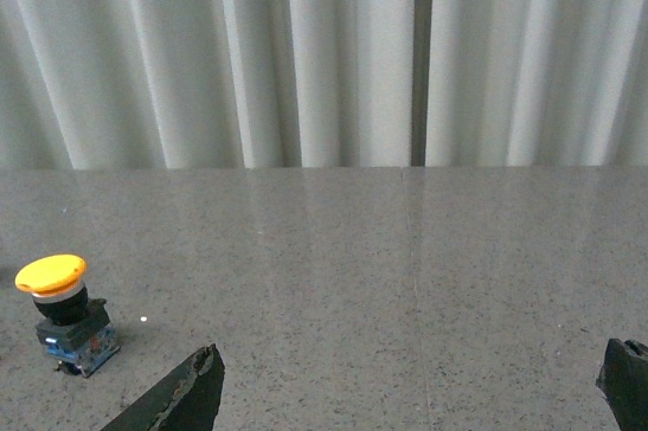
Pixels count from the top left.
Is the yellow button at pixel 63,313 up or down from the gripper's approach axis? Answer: Down.
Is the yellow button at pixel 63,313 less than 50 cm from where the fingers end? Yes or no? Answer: Yes.
